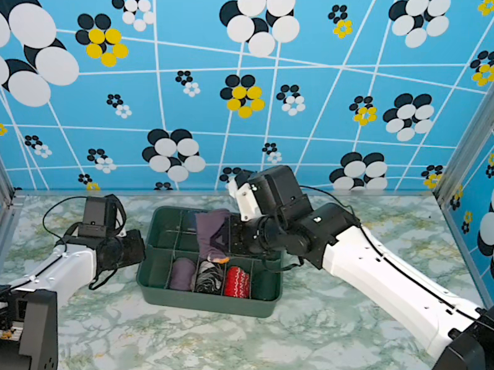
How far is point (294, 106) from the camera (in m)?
1.07
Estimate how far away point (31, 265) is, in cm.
108.3
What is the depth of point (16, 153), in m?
1.16
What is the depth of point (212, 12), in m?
0.91
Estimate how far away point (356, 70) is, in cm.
99.6
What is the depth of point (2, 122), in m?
1.09
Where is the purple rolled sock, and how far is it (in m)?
(183, 270), 0.996 m
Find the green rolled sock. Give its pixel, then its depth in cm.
(266, 284), 97.9 cm
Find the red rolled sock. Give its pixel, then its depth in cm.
(237, 281), 98.1 cm
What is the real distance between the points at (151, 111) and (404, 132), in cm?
61.7
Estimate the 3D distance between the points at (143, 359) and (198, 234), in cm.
29.2
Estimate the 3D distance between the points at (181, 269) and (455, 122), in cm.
74.5
